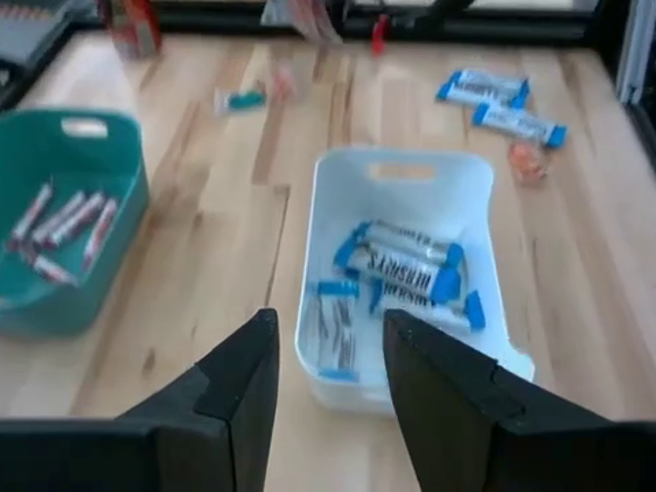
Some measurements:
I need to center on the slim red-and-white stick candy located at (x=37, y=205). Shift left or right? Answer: left
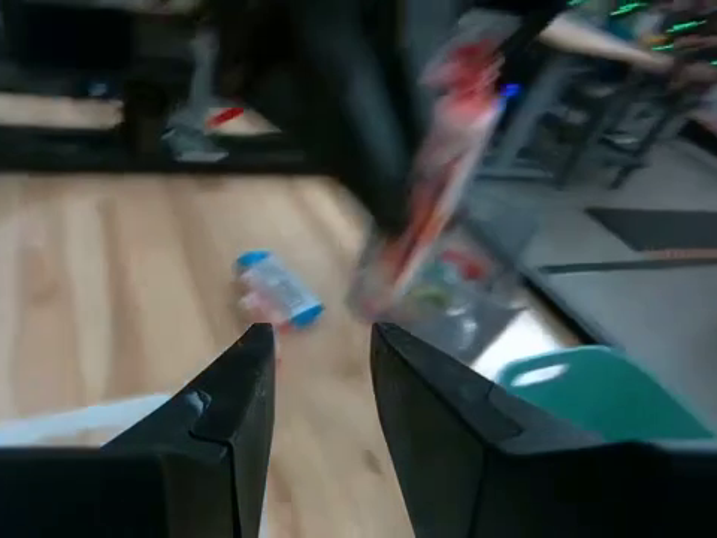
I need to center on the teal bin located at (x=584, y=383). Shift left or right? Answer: right
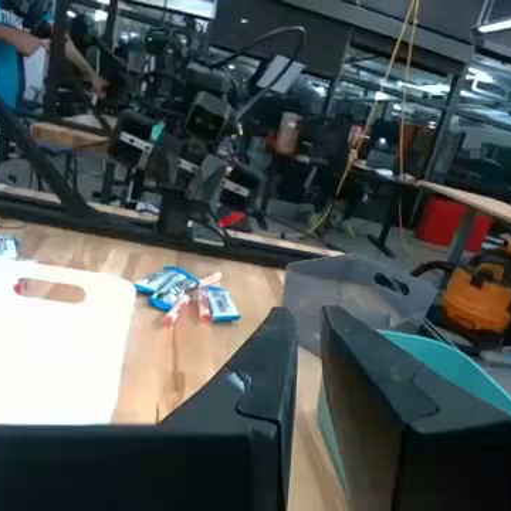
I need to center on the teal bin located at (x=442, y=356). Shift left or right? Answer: right
